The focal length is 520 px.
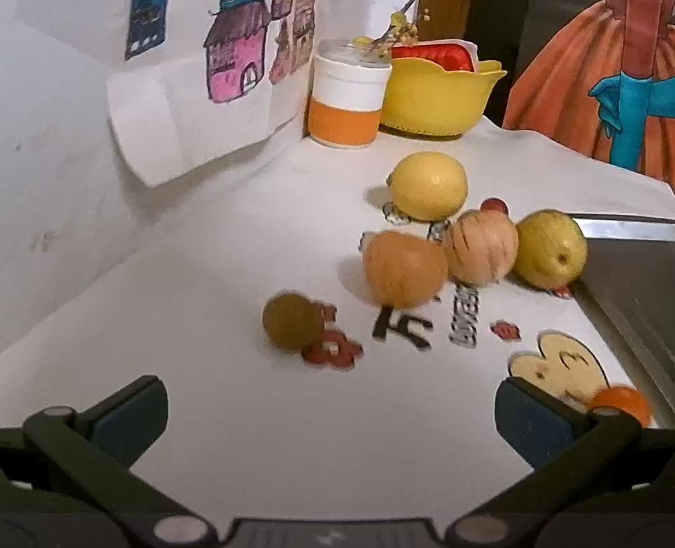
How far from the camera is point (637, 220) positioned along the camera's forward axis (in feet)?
1.41

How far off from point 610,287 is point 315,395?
0.826 ft

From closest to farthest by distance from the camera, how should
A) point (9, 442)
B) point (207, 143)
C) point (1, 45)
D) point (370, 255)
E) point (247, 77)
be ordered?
point (9, 442) < point (1, 45) < point (370, 255) < point (207, 143) < point (247, 77)

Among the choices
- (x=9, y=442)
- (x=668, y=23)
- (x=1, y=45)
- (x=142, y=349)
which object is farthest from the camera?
(x=668, y=23)

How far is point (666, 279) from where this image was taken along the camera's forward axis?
0.37 meters

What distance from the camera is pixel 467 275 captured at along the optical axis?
31.3cm

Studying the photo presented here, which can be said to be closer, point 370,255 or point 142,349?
point 142,349

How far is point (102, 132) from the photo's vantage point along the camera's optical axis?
24.5 centimetres

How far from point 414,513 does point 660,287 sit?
303 mm

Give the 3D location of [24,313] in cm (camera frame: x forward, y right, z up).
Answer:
(22.1, -15.5, -2.1)

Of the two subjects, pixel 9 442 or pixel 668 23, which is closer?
pixel 9 442

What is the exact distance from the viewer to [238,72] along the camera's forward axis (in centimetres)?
35.5

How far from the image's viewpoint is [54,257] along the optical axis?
0.23 m

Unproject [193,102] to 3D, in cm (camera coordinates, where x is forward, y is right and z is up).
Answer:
(31.3, -9.4, 11.2)

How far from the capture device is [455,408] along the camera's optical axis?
228mm

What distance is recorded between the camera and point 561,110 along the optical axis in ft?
3.01

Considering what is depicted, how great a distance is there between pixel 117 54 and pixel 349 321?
192 mm

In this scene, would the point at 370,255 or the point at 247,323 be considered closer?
the point at 247,323

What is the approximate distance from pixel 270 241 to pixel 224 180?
0.09 metres

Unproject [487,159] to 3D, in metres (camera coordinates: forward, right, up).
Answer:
(0.591, 0.181, 0.138)

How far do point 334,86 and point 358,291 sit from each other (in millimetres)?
288

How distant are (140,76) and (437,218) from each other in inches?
9.50

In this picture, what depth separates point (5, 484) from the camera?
0.06 metres
